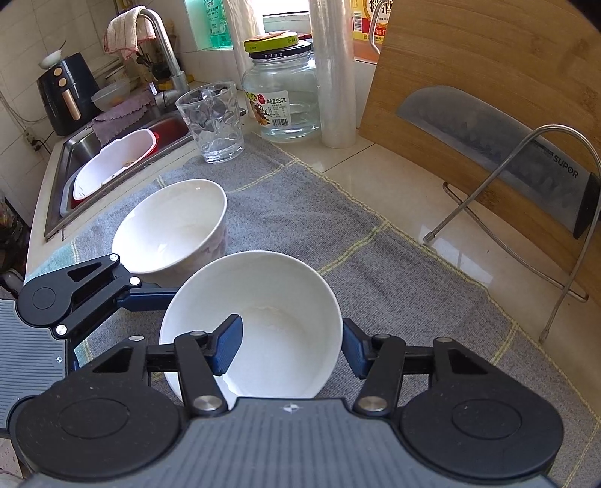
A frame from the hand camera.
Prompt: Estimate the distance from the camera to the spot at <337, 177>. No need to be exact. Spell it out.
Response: thirty centimetres

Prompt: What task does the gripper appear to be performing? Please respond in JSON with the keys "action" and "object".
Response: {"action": "grasping", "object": "bowl"}

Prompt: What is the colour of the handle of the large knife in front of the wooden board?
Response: The handle of the knife is black.

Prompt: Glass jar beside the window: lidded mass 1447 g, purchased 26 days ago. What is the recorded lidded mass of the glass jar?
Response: 1447 g

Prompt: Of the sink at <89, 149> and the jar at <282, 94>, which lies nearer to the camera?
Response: the jar

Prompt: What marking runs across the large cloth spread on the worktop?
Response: Yellow stitched lines run across the cloth.

